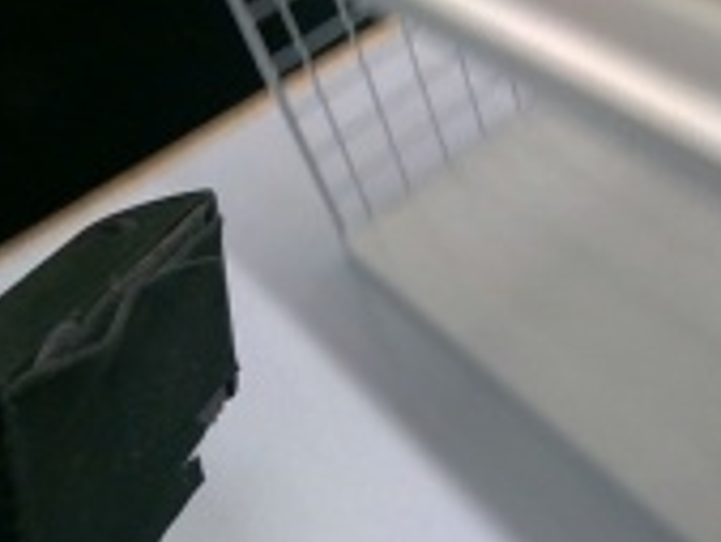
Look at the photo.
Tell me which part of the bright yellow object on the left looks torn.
It's dark, not yellow; its right edge looks ragged.
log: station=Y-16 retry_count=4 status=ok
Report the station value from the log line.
The station value is Y-16.
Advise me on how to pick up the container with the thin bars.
Grip its solid rim, not the thin bars.
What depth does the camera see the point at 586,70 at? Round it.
19 cm
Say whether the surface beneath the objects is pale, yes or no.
Yes, it's pale.
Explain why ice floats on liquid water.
Ice floats because water expands as it freezes, making it less dense than the liquid.
